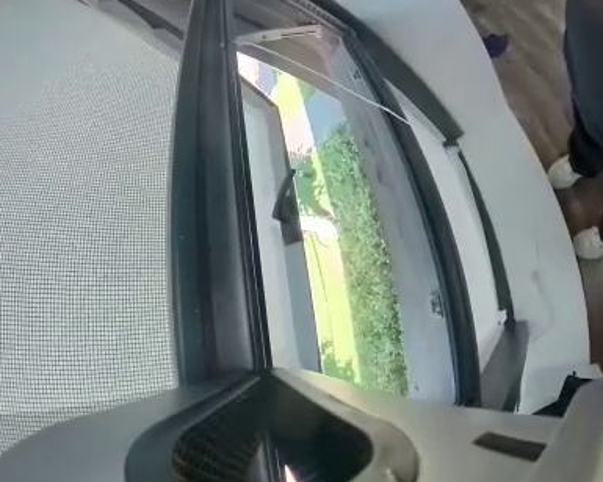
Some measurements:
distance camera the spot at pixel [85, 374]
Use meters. 0.173 meters
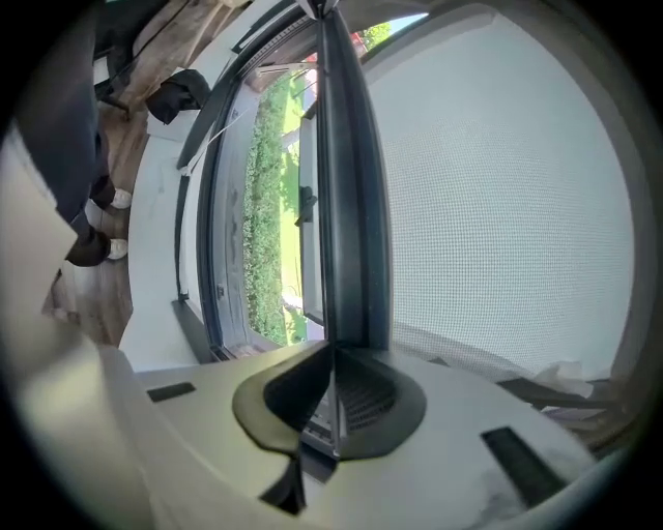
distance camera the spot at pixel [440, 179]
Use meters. 0.227 meters
